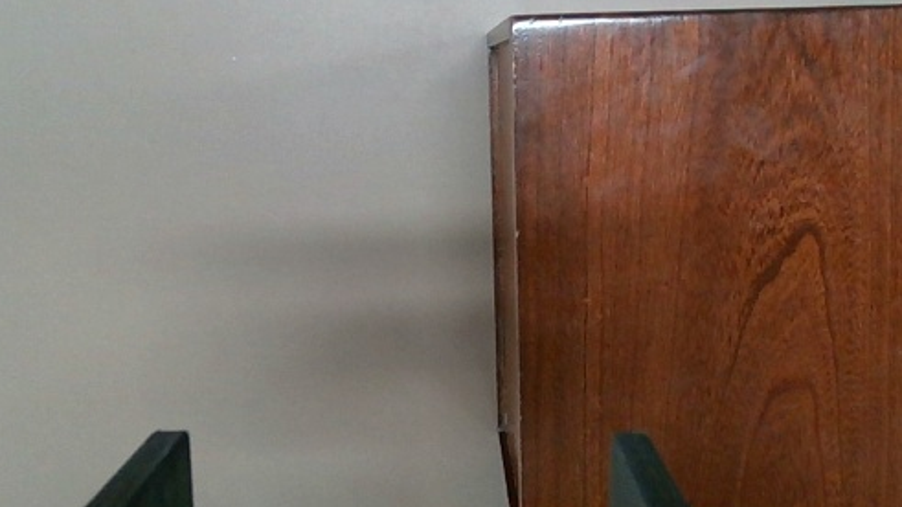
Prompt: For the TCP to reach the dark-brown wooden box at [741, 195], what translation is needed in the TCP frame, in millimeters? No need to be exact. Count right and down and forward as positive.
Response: 165, -36, 215

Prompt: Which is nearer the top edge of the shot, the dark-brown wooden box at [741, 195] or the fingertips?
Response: the dark-brown wooden box at [741, 195]

